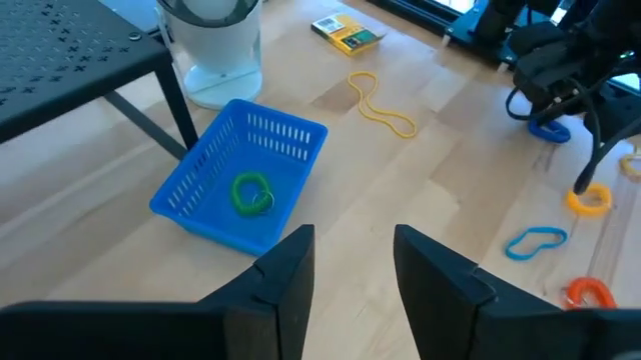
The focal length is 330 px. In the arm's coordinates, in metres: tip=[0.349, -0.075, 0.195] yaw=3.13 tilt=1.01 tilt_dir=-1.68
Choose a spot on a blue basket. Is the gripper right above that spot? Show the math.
Blue basket: at (241, 175)
Going straight down, the gripper lands at: (301, 351)
Offset right in the image ~ -0.073 m
Offset up in the image ~ 0.168 m
Image right, in the arm's axes = (cos(yaw), sin(yaw)) = (cos(3.13), sin(3.13)) = (-1.000, 0.012)
Image up, in the arm's axes = (-sin(yaw), cos(yaw)) = (-0.012, -1.000)
Move = offset right * image right + offset up * image up = -0.073 * (-1.000, 0.012) + 0.168 * (-0.012, -1.000) = (0.071, -0.169) m
Goal = tip + move = (0.349, -0.075) + (0.071, -0.169) = (0.420, -0.244) m
Distance to move = sqrt(0.071**2 + (-0.169)**2) = 0.183 m
Lined up (within 0.02 m)? 0.183 >= 0.02, so no
